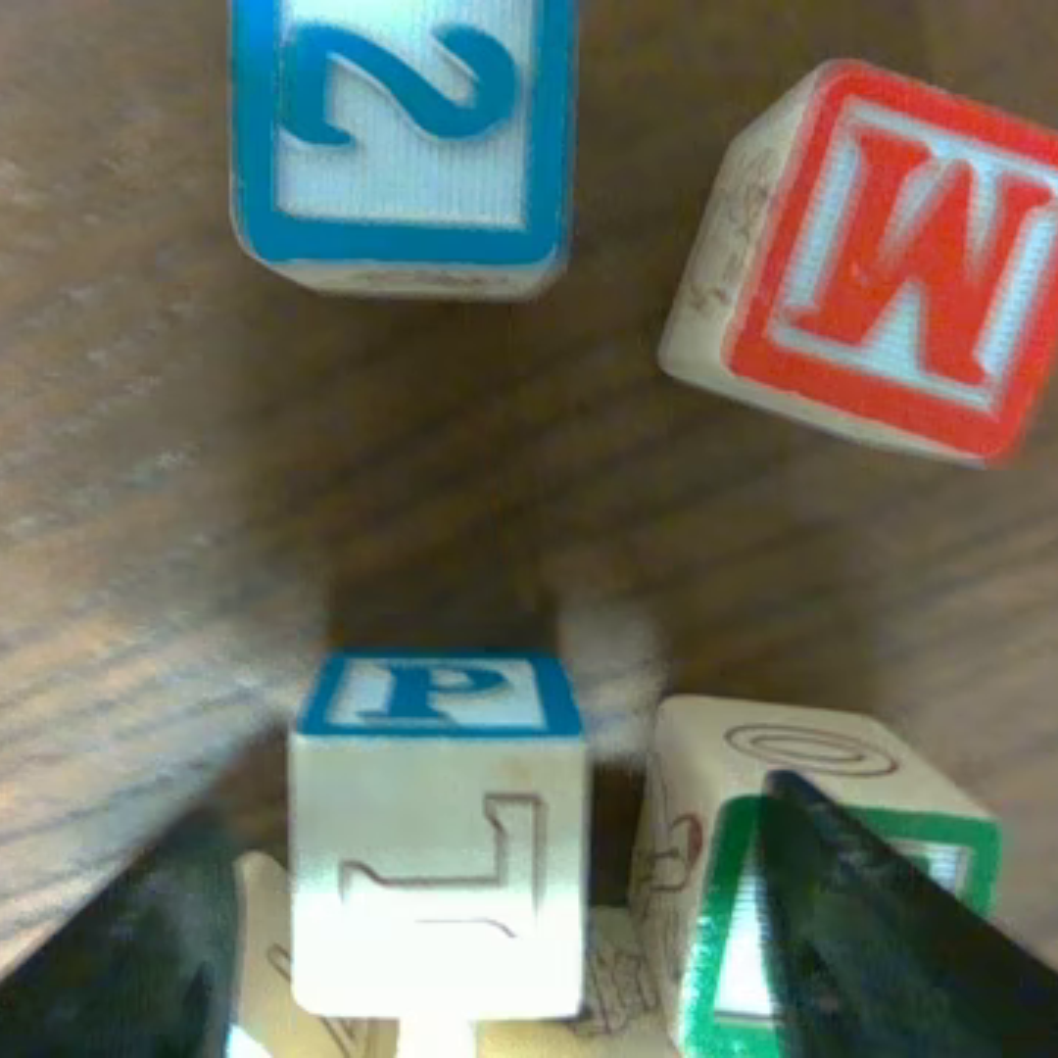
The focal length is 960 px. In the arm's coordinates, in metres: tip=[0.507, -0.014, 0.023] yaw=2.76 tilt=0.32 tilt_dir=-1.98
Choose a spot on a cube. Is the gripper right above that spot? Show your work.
Cube: pixel (436, 739)
Spot straight below the gripper: (473, 874)
Gap right in the picture ≈ -0.003 m
Gap up in the picture ≈ 0.014 m
Picture right, in the arm's axes = (cos(yaw), sin(yaw)) = (cos(2.76), sin(2.76)) = (-0.928, 0.372)
Picture up, in the arm's axes = (-sin(yaw), cos(yaw)) = (-0.372, -0.928)
Move = gap right × picture right + gap up × picture up = -0.003 × (-0.928, 0.372) + 0.014 × (-0.372, -0.928) = (-0.002, -0.014) m
New position = tip + move = (0.507, -0.014) + (-0.002, -0.014) = (0.505, -0.028) m
Length of the move = √((-0.002)² + (-0.014)²) = 0.014 m
Lined up (within 0.02 m)? 0.014 < 0.02, so yes
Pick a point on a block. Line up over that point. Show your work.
Block: pixel (906, 221)
Spot straight below the gripper: (473, 874)
Gap right in the picture ≈ 0.039 m
Gap up in the picture ≈ 0.063 m
Picture right, in the arm's axes = (cos(yaw), sin(yaw)) = (cos(2.76), sin(2.76)) = (-0.928, 0.372)
Picture up, in the arm's axes = (-sin(yaw), cos(yaw)) = (-0.372, -0.928)
Move = gap right × picture right + gap up × picture up = 0.039 × (-0.928, 0.372) + 0.063 × (-0.372, -0.928) = (-0.060, -0.044) m
New position = tip + move = (0.507, -0.014) + (-0.060, -0.044) = (0.447, -0.058) m
Length of the move = √((-0.060)² + (-0.044)²) = 0.074 m
Lined up before the move (within 0.02 m)? 0.074 ≥ 0.02, so no
